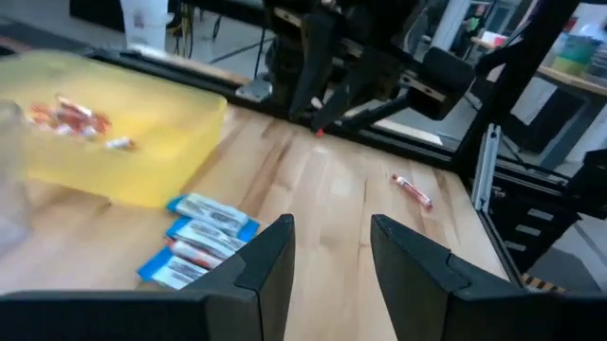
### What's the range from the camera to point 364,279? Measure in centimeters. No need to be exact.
Approximately 30 cm

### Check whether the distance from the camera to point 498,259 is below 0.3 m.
No

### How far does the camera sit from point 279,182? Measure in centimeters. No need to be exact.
Approximately 41 cm

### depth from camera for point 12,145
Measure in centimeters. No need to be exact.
Approximately 21 cm

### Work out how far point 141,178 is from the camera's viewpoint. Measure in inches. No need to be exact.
Approximately 12 in

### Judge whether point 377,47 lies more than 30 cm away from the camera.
No

